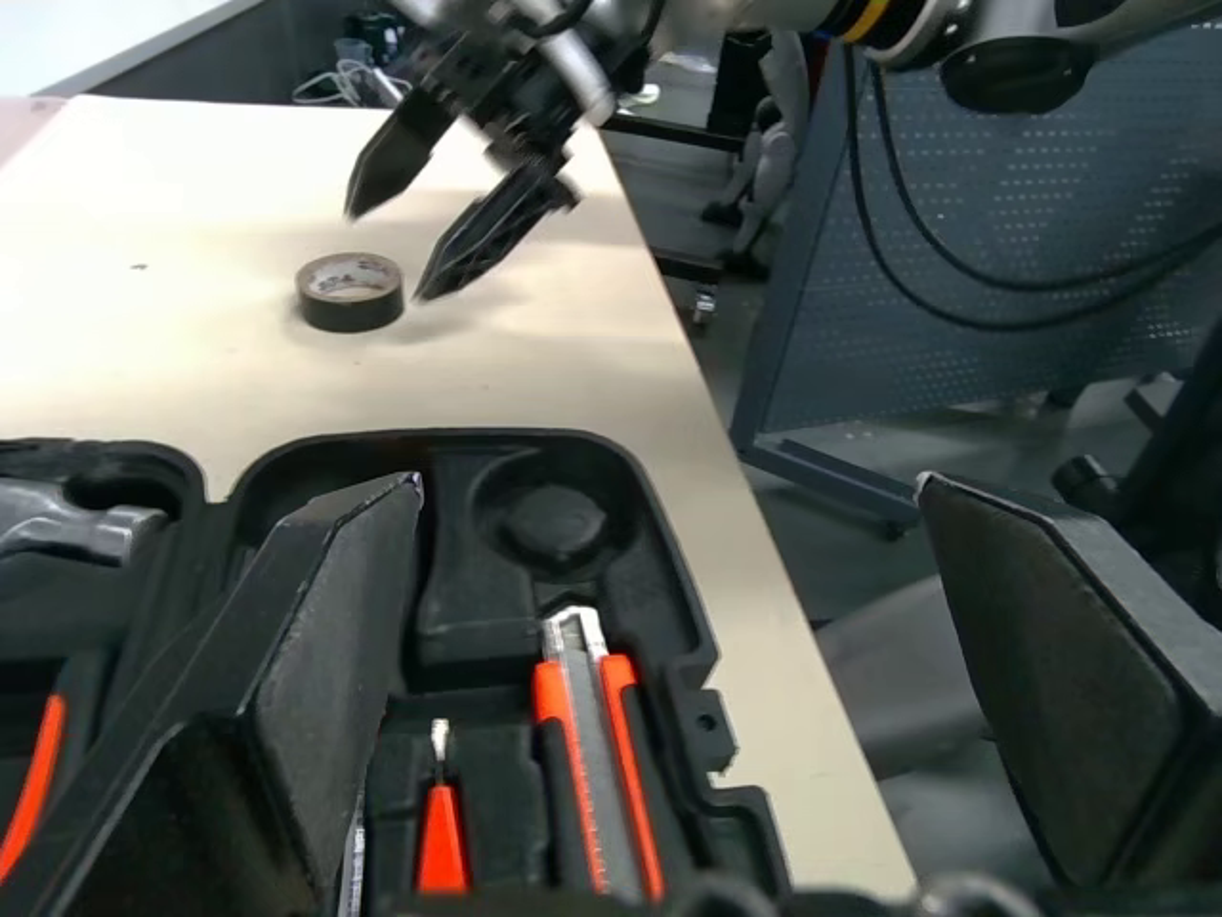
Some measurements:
estimated width of the grey tape roll located at 350,291: 2 in
the grey tape roll located at 350,291 camera range: 15 in
